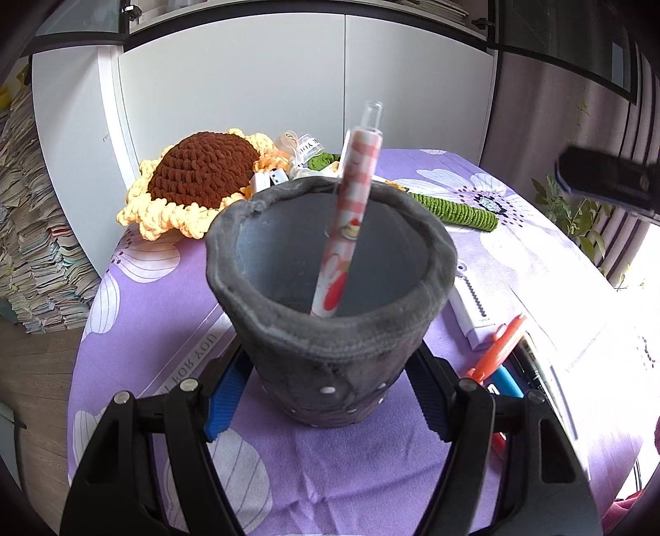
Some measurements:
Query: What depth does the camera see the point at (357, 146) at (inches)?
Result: 2.8 inches
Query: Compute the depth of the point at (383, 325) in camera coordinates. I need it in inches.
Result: 1.9 inches
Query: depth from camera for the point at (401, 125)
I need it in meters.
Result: 0.595 meters
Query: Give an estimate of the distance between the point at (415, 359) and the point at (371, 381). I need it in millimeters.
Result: 40 millimeters
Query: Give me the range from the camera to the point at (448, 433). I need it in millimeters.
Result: 62 millimeters
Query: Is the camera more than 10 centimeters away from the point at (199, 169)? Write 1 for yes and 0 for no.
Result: 1
